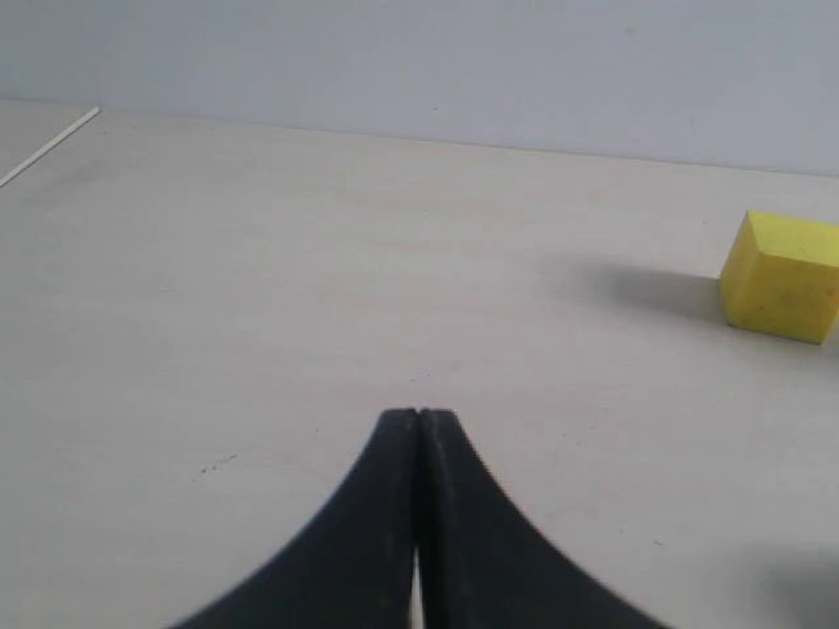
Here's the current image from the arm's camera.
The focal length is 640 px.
Question: Report the distance the bright yellow cube lies ahead of the fingertips along the gripper's heading. Measure in inches. Roughly is fine. Use a full sentence.
Answer: Along the gripper's pointing direction, the bright yellow cube lies ahead of the fingertips by 11 in.

Question: Which way is the bright yellow cube from the fingertips, left or right, and how far (inches)? Roughly is fine. Use a full sentence.
Answer: The side-to-side move that centers the gripper on the bright yellow cube is 9 in to the right.

